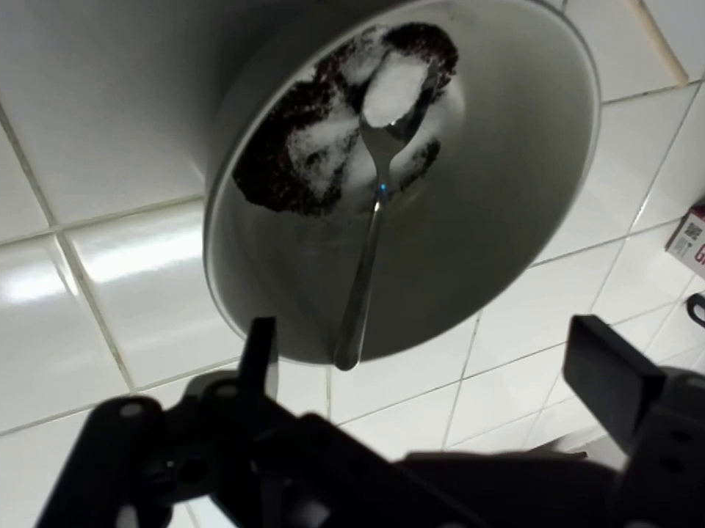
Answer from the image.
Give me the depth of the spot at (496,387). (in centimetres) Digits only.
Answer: 45.2
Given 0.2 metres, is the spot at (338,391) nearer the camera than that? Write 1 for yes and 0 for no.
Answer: 0
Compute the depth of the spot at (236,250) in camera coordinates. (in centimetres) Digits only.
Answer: 19.6
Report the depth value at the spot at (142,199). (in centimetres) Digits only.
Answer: 21.2
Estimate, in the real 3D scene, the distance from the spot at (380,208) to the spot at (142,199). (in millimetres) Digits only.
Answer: 100
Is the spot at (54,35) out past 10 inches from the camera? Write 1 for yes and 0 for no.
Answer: 0
